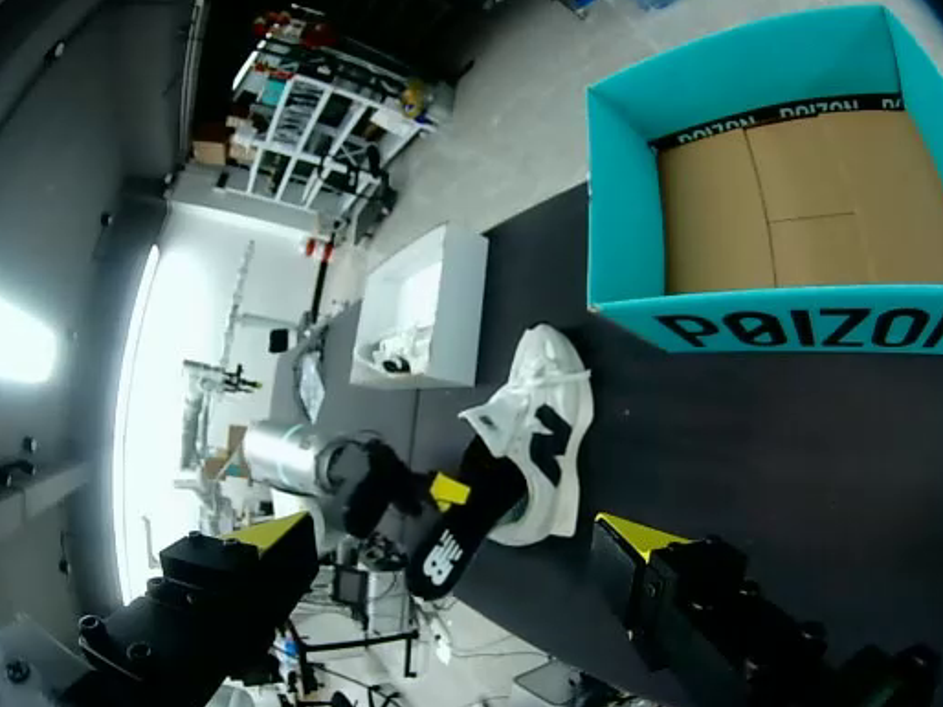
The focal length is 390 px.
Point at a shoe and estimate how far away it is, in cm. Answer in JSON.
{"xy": [536, 419], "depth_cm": 45.3}
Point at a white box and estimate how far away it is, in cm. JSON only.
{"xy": [439, 303], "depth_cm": 65.1}
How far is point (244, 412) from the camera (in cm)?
424.2
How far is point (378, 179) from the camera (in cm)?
364.2
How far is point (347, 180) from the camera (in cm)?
377.6
